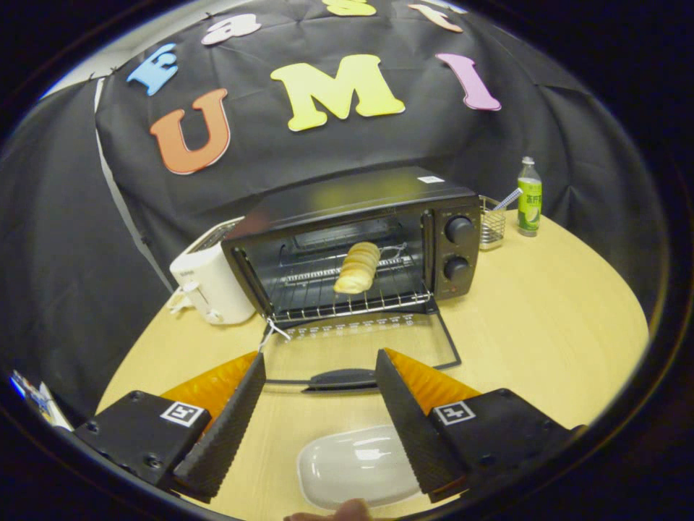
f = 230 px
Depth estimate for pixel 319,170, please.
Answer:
It's about 61.7 centimeters away.
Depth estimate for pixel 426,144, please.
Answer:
It's about 58.7 centimeters away.
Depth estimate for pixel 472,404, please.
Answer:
It's about 6.4 centimeters away.
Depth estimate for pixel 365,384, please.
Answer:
It's about 21.6 centimeters away.
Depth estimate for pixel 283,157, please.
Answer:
It's about 58.7 centimeters away.
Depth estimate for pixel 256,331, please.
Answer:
It's about 36.0 centimeters away.
